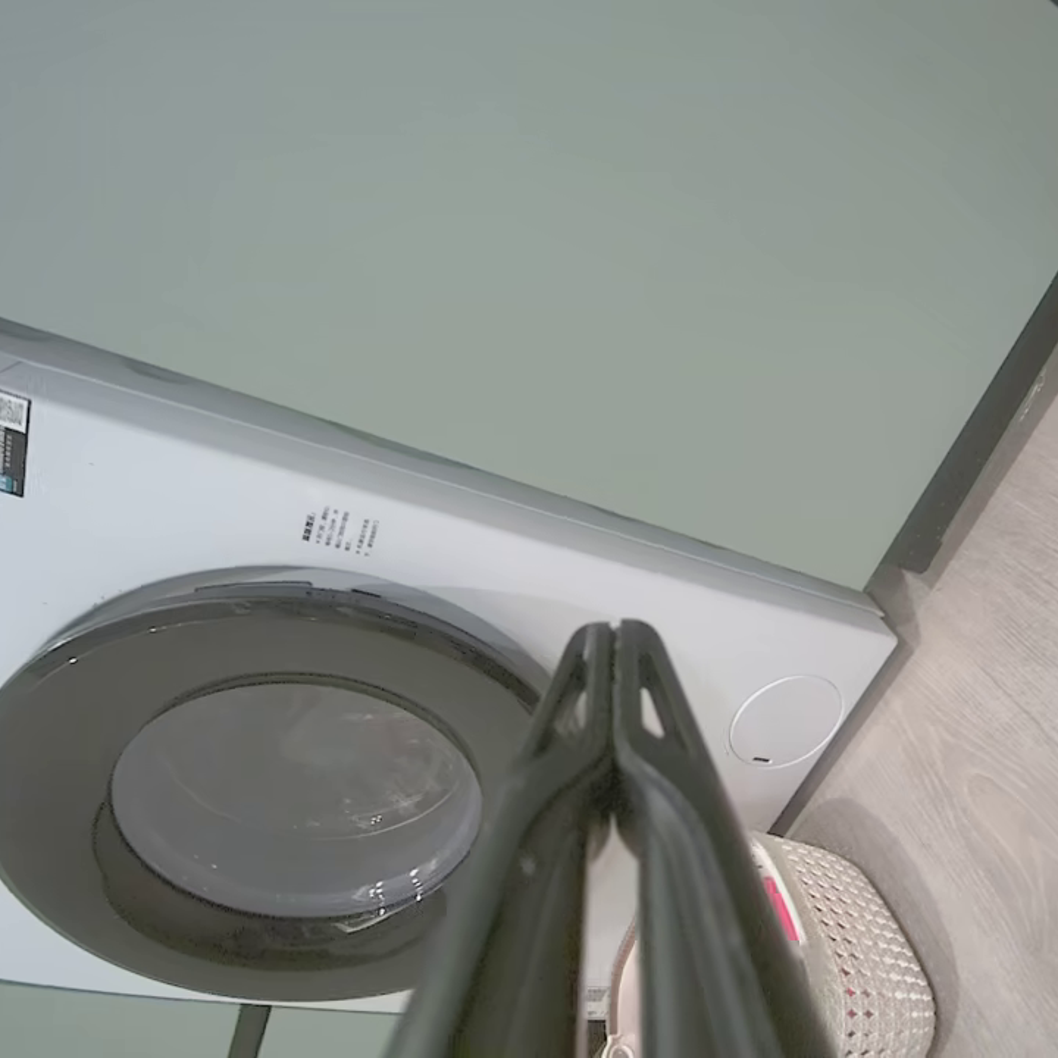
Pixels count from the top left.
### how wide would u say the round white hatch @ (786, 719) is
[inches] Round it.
5 in

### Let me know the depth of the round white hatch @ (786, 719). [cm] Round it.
70 cm

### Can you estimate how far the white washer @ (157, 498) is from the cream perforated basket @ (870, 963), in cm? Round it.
62 cm

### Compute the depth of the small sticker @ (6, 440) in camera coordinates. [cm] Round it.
45 cm

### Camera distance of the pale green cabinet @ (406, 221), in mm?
444 mm

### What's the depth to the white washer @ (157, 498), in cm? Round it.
48 cm

